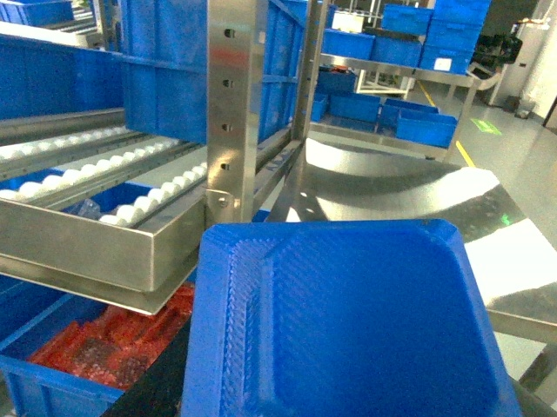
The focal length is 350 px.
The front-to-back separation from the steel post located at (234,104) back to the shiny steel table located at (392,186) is 0.46 meters.
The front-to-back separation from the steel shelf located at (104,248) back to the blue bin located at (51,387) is 0.25 meters.
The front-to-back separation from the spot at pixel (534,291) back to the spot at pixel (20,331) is 0.14 meters.
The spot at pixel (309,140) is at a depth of 1.05 meters.
